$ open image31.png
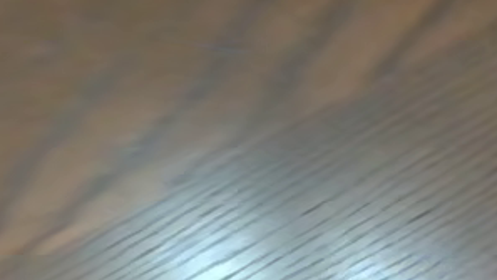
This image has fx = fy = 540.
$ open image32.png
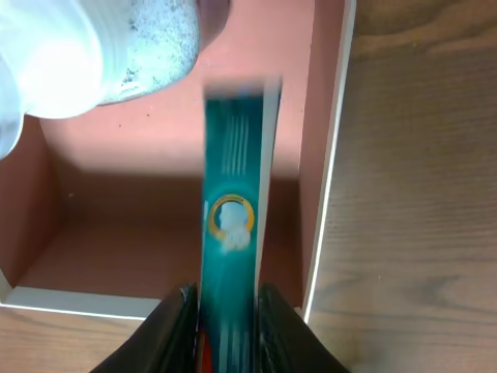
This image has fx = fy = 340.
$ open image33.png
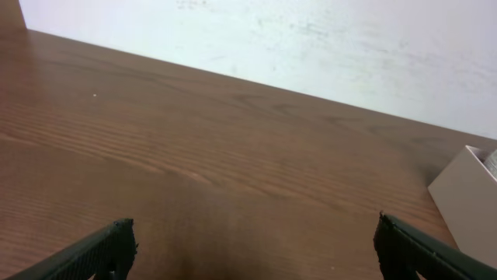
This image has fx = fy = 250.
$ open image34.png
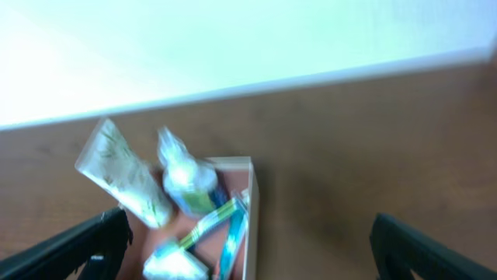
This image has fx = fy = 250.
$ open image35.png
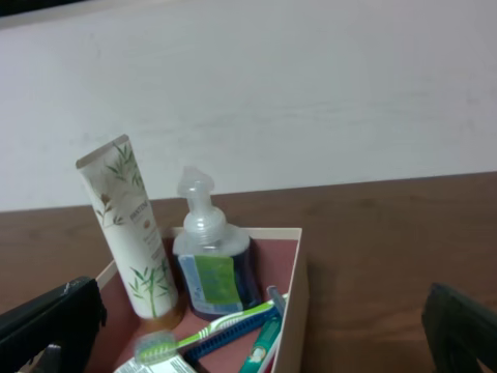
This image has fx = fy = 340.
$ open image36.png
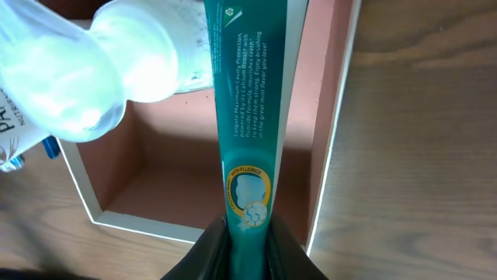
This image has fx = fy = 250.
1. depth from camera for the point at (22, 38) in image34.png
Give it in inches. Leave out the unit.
19.9
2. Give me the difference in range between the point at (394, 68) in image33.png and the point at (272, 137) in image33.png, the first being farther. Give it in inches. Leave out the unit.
4.8
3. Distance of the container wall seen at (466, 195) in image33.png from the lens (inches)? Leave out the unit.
13.0
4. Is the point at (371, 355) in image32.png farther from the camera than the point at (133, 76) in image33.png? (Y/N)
N
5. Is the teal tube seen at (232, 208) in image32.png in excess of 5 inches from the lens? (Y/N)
N
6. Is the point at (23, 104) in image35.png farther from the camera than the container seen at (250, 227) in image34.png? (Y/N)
Y
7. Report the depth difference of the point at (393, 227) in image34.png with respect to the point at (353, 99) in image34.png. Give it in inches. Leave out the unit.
-18.9
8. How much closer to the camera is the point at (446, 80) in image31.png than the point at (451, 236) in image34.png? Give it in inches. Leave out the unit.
6.7
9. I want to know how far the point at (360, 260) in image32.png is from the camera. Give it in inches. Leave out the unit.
11.2
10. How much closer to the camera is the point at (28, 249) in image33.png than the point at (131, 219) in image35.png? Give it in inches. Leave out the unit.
3.9
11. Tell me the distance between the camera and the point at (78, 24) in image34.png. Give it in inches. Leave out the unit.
19.2
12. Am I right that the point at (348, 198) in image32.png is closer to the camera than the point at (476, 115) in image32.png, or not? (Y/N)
N
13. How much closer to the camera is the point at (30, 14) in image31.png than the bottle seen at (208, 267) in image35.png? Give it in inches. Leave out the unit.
6.1
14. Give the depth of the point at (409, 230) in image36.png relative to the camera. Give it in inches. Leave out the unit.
10.8
